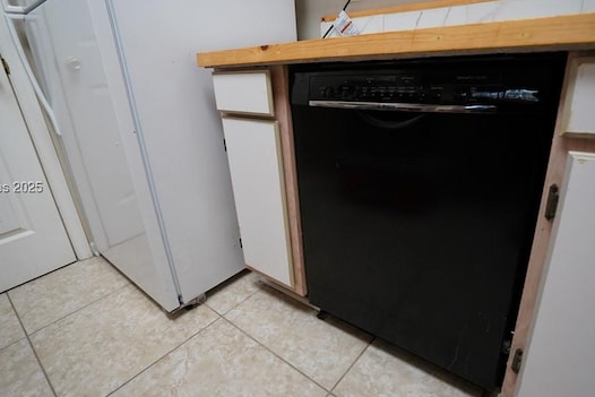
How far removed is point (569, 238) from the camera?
1.62ft

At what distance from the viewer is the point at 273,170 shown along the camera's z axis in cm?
92

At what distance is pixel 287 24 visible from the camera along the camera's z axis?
1.27 m

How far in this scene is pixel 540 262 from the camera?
0.55m

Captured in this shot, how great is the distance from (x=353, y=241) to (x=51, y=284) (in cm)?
145

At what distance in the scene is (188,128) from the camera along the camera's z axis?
104 centimetres

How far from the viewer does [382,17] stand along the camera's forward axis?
1.07 meters

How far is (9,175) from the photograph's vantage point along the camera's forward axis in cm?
137

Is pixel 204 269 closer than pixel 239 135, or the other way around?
pixel 239 135

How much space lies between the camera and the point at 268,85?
0.81 m

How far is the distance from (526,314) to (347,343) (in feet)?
1.83

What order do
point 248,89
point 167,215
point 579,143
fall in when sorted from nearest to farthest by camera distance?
point 579,143 < point 248,89 < point 167,215

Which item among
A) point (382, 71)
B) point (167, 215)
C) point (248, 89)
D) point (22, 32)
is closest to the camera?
point (382, 71)

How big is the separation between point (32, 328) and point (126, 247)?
43 cm

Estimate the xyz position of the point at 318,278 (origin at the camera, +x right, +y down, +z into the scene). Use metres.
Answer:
(0.07, 0.25, 0.99)

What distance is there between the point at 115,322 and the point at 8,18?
117 cm

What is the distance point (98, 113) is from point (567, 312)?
127cm

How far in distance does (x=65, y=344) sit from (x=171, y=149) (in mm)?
771

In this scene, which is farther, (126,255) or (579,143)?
(126,255)

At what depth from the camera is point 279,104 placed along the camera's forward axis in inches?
32.7

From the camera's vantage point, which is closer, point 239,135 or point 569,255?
point 569,255

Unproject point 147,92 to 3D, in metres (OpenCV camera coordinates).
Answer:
(-0.43, -0.31, 0.93)

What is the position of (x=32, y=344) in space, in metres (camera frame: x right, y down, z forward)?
(-0.91, 0.50, 1.16)
